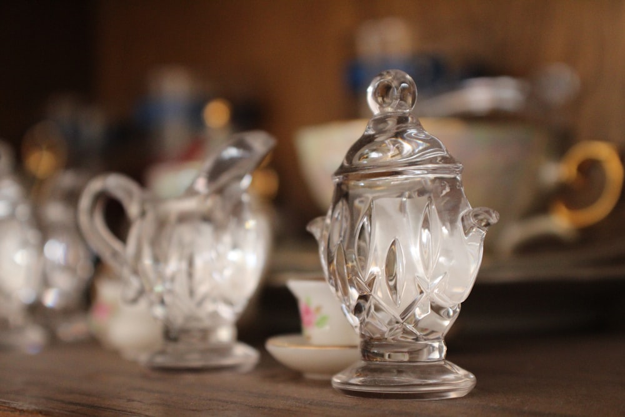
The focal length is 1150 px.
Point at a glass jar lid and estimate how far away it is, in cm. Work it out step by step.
Pixel: (395, 135)
Edges: (378, 75), (407, 173)
Size in the image = √((407 − 378)² + (173 − 75)²) = 102 px
Real size ≈ 2.8 cm
Depth = focal length × real size / size in the image = 1150 × 2.8 / 102 = 31.6 cm
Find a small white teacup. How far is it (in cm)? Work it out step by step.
Pixel: (321, 314)
Edges: (297, 279), (344, 345)
Size in the image = √((344 − 297)² + (345 − 279)²) = 81 px
Real size ≈ 2.5 cm
Depth = focal length × real size / size in the image = 1150 × 2.5 / 81 = 35.5 cm
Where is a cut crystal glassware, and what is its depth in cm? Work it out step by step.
Pixel: (400, 250)
Edges: (393, 70), (405, 395)
Size in the image = √((405 − 393)² + (395 − 70)²) = 325 px
Real size ≈ 8.7 cm
Depth = focal length × real size / size in the image = 1150 × 8.7 / 325 = 30.8 cm
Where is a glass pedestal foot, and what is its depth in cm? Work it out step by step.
Pixel: (404, 380)
Edges: (332, 380), (474, 380)
Size in the image = 474 − 332 = 142 px
Real size ≈ 3.8 cm
Depth = focal length × real size / size in the image = 1150 × 3.8 / 142 = 30.8 cm
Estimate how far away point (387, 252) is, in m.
0.31
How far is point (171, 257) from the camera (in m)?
0.37
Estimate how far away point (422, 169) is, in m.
0.31
